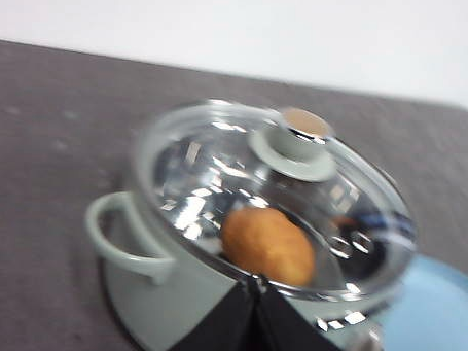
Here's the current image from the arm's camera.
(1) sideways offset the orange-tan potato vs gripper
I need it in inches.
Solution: 0.3 in right
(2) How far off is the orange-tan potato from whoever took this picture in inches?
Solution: about 14.7 in
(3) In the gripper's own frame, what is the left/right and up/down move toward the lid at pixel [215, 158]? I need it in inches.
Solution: 1.4 in left / 2.0 in down
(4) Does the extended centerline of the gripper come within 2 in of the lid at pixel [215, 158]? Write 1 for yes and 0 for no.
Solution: 0
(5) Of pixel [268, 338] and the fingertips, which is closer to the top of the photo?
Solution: the fingertips
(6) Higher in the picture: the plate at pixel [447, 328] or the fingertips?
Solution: the fingertips
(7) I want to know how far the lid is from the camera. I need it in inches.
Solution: about 17.5 in
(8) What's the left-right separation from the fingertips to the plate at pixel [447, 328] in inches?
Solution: 8.2 in right
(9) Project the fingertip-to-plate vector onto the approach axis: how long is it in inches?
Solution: about 12.0 in
